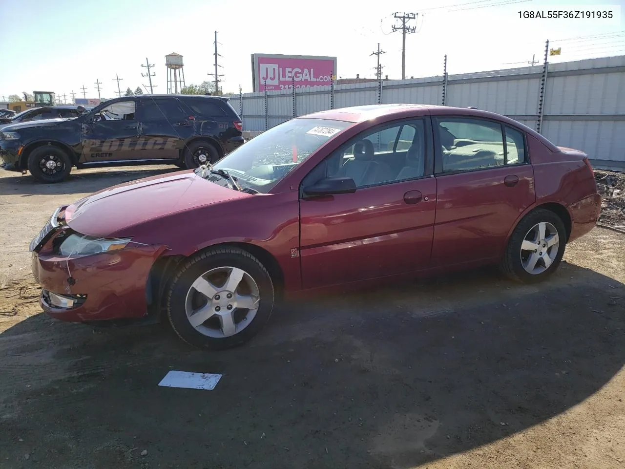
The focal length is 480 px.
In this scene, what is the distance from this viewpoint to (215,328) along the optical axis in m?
3.47

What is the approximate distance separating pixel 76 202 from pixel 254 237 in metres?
1.82

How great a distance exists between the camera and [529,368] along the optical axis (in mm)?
3205

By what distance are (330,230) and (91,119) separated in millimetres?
9320

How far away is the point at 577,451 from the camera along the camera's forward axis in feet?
8.08

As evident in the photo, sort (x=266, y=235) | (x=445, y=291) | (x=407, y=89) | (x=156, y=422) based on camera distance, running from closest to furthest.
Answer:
(x=156, y=422), (x=266, y=235), (x=445, y=291), (x=407, y=89)

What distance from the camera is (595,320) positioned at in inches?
154

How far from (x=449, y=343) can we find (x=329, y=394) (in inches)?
43.9

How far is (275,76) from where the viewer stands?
3453 centimetres

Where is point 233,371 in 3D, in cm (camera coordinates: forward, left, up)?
(318, 52, -91)

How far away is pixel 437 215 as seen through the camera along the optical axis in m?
3.96

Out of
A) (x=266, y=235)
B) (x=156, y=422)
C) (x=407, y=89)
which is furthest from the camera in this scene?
(x=407, y=89)

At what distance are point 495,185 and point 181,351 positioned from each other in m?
2.95

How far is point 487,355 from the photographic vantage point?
336cm

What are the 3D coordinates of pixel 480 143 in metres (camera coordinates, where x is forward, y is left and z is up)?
(4.32, -1.52, 0.82)

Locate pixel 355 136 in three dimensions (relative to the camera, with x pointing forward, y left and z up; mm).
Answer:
(3770, -340, 775)

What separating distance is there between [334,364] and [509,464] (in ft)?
4.07

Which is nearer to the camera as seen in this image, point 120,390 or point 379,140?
point 120,390

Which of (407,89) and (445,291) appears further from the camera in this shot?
(407,89)

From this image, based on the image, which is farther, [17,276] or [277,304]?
[17,276]

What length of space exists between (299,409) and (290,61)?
34700 mm

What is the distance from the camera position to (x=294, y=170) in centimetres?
361

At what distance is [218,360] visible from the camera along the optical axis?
3.31 metres
